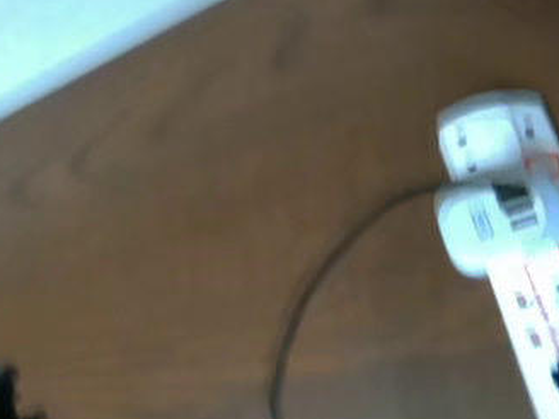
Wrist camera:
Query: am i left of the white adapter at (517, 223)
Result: yes
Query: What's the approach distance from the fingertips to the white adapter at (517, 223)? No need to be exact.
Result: 0.20 m forward.
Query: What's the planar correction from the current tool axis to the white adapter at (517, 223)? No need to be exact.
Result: 0.13 m right, then 0.07 m down.
